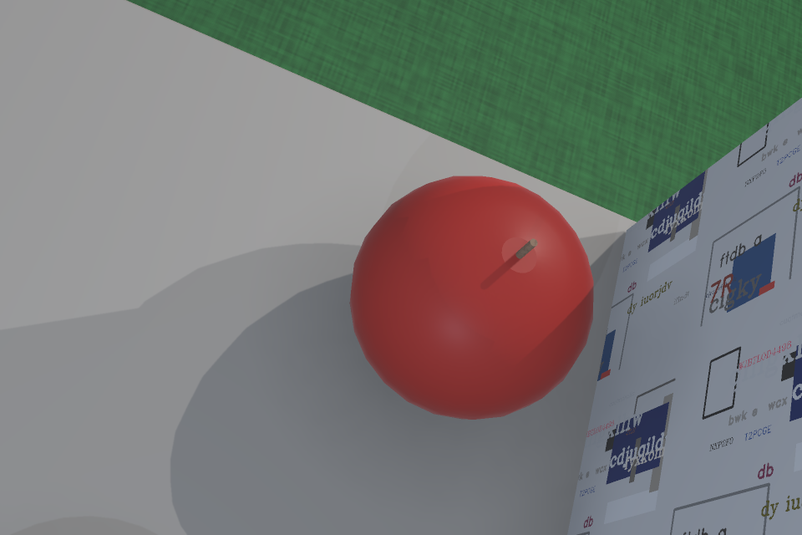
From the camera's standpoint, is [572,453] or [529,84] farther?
[529,84]

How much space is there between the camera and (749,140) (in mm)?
352

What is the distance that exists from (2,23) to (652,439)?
27.6 cm

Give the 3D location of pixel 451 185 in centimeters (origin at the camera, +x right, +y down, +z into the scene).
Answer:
(1.7, -2.7, 32.7)

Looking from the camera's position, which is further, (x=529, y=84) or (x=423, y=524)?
(x=529, y=84)

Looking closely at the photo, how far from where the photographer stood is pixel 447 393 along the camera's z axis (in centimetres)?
31.7

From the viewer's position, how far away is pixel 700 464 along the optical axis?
30.0cm

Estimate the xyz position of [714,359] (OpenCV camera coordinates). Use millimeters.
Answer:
(100, 29, 316)

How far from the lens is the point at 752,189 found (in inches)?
13.26

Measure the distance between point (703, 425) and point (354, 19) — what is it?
38.80 inches

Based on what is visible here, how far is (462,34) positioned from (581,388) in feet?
3.073

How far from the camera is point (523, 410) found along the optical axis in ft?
1.243

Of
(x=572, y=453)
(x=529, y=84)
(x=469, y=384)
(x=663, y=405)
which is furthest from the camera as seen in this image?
(x=529, y=84)

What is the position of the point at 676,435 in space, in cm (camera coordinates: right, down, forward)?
(8.9, 5.4, 32.0)

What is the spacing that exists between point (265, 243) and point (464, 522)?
125 millimetres

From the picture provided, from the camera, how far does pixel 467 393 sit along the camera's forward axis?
1.033 ft

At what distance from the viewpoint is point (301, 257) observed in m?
0.372

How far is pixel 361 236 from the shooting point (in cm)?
38.4

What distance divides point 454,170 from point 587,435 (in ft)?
0.389

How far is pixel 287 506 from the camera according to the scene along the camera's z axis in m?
0.336

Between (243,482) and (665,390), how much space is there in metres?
0.146

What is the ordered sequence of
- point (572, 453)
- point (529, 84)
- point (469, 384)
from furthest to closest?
point (529, 84)
point (572, 453)
point (469, 384)

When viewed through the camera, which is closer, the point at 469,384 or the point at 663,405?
the point at 469,384
